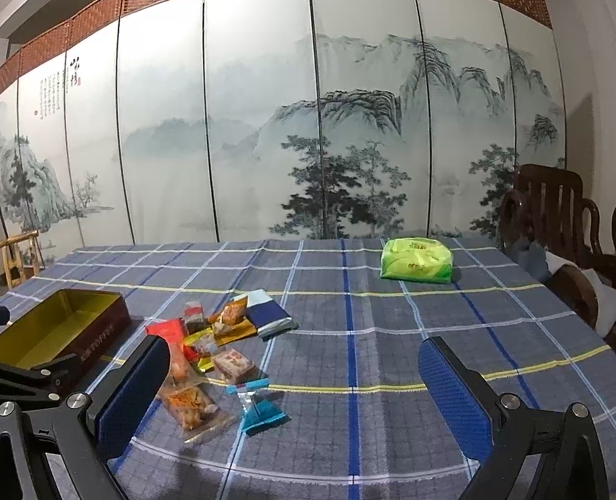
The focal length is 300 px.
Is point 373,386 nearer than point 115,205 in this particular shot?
Yes

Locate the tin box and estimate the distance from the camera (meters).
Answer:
[57, 329], 0.367 meters

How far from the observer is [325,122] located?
3.690 ft

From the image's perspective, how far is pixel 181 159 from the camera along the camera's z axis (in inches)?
47.84

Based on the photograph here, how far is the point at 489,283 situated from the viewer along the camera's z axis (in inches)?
19.31

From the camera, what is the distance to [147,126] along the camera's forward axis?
116.2 centimetres

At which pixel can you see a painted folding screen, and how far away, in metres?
(291, 143), 1.163 metres

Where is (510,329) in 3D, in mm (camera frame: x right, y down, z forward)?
(302, 116, 350)

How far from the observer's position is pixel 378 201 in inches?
49.17

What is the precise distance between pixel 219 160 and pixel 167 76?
0.502m

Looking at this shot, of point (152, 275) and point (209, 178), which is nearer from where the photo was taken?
point (152, 275)

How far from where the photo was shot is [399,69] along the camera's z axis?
3.459 ft

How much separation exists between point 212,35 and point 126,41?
1.658ft

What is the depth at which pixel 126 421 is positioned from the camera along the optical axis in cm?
6.5

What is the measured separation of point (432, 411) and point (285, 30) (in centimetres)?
133.2

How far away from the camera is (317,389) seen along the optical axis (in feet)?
0.958

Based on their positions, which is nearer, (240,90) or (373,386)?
(373,386)

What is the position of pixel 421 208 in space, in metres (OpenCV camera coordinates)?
(0.522, -0.191, 1.272)

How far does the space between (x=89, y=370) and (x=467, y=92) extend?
1571 mm
